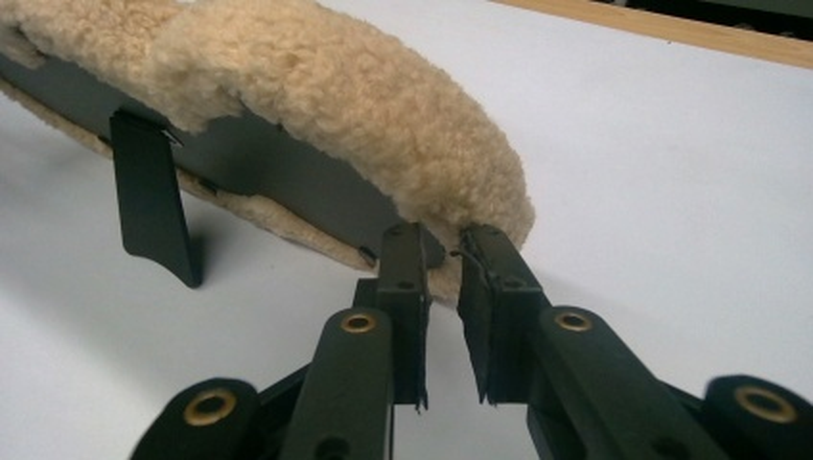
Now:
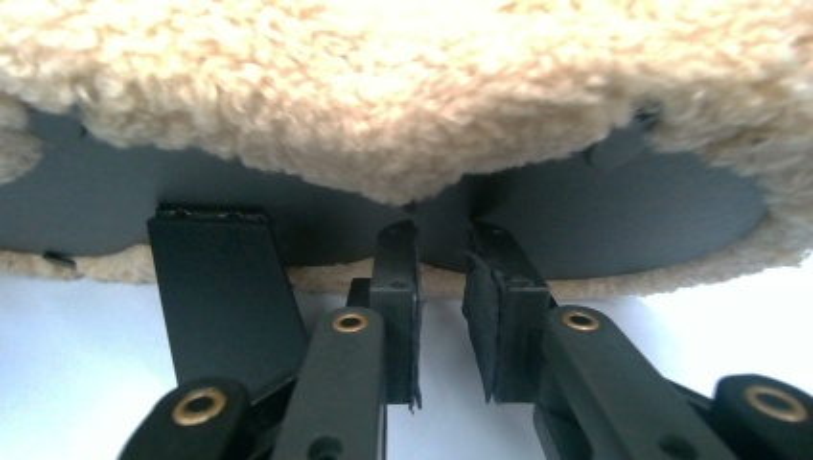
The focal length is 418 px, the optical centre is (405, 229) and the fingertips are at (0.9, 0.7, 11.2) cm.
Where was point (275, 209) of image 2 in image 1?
[172, 130]
